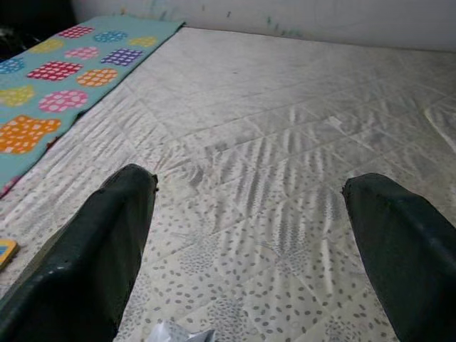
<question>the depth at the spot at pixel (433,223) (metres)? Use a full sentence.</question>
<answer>From the look of it, the spot at pixel (433,223) is 0.067 metres from the camera.</answer>
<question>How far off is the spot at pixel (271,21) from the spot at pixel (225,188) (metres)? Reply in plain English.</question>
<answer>Straight-line distance, the spot at pixel (225,188) to the spot at pixel (271,21): 0.988 metres.</answer>
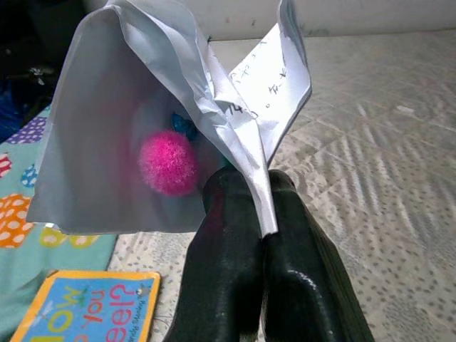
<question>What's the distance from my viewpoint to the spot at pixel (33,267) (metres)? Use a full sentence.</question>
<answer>The distance between the lens and the spot at pixel (33,267) is 0.489 metres.</answer>
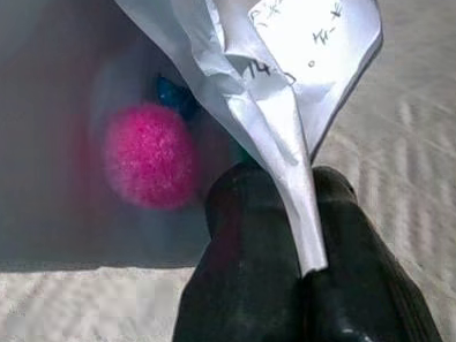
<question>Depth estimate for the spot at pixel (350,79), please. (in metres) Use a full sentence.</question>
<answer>The spot at pixel (350,79) lies at roughly 0.106 metres from the camera.</answer>
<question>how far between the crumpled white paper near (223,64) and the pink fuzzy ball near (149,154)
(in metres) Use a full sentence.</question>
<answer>A string stretched from the crumpled white paper near (223,64) to the pink fuzzy ball near (149,154) would measure 0.026 metres.</answer>
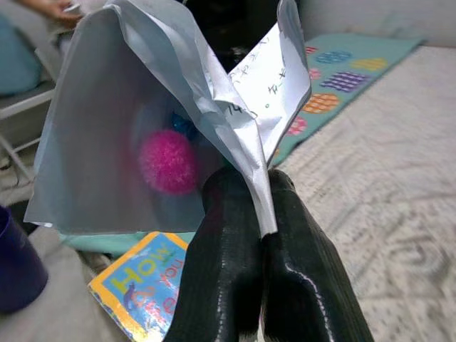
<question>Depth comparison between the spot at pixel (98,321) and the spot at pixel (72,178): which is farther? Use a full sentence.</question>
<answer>Of the spot at pixel (98,321) and the spot at pixel (72,178), the one sitting further away is the spot at pixel (98,321).</answer>
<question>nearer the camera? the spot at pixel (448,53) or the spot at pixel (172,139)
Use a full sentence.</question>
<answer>Between the spot at pixel (448,53) and the spot at pixel (172,139), the one more in the foreground is the spot at pixel (172,139).</answer>
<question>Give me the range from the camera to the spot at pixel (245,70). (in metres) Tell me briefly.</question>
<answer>The depth of the spot at pixel (245,70) is 0.116 metres.</answer>
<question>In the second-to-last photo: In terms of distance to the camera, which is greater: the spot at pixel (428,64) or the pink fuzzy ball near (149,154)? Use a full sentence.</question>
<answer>Of the pair the spot at pixel (428,64) and the pink fuzzy ball near (149,154), the one farther out is the spot at pixel (428,64).</answer>
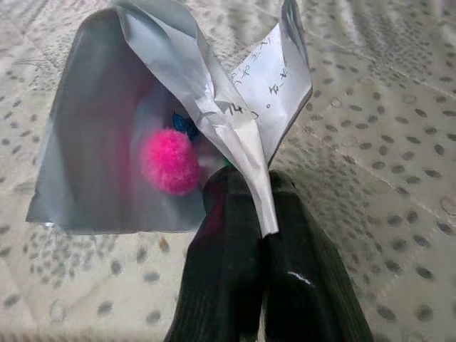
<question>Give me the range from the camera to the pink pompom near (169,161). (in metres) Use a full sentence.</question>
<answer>The distance between the lens and the pink pompom near (169,161) is 0.098 metres.</answer>
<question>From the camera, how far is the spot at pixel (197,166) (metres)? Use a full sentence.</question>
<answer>The camera depth at the spot at pixel (197,166) is 0.103 metres.</answer>
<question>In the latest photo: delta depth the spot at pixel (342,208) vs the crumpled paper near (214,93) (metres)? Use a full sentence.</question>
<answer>The camera's distance to the spot at pixel (342,208) is greater than its distance to the crumpled paper near (214,93) by 0.084 metres.</answer>
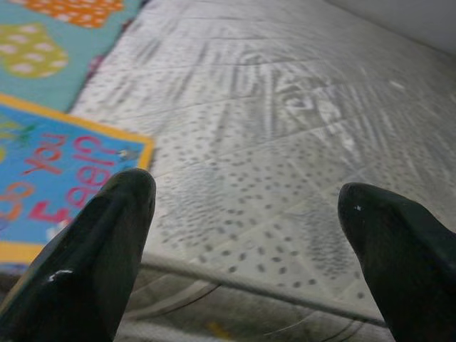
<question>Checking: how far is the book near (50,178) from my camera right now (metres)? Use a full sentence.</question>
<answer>The distance from the camera to the book near (50,178) is 0.243 metres.</answer>
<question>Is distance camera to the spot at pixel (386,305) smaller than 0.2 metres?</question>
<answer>Yes.</answer>
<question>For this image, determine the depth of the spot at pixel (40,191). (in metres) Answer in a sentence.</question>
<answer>The camera's distance to the spot at pixel (40,191) comes out to 0.232 metres.</answer>
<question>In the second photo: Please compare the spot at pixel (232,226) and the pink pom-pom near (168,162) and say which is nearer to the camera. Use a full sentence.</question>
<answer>Looking at the spot at pixel (232,226) and the pink pom-pom near (168,162), what sits nearer the lens is the spot at pixel (232,226).</answer>
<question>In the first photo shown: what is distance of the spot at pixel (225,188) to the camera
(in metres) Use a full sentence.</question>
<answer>The distance between the lens and the spot at pixel (225,188) is 0.570 metres.</answer>
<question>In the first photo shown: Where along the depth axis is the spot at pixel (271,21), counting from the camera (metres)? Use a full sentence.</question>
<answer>The spot at pixel (271,21) lies at roughly 1.256 metres from the camera.</answer>
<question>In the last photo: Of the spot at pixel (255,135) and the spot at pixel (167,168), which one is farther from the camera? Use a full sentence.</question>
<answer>Out of the spot at pixel (167,168) and the spot at pixel (255,135), the one further from the camera is the spot at pixel (255,135).</answer>
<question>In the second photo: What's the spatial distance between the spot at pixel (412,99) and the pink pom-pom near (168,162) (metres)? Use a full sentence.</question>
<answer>The segment joining the spot at pixel (412,99) and the pink pom-pom near (168,162) has a length of 0.899 metres.</answer>
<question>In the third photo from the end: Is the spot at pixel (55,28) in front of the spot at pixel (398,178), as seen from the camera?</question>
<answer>No.</answer>
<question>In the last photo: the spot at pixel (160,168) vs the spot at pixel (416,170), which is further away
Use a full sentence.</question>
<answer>Of the spot at pixel (160,168) and the spot at pixel (416,170), the one sitting further away is the spot at pixel (416,170).</answer>
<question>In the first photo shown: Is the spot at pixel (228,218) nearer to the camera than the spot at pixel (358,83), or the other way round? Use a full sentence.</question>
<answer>Between the spot at pixel (358,83) and the spot at pixel (228,218), the one more in the foreground is the spot at pixel (228,218).</answer>
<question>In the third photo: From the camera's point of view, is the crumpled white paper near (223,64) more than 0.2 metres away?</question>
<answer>No.</answer>
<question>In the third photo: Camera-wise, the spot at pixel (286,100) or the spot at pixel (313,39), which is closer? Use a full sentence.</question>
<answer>Between the spot at pixel (286,100) and the spot at pixel (313,39), the lens is nearest to the spot at pixel (286,100).</answer>
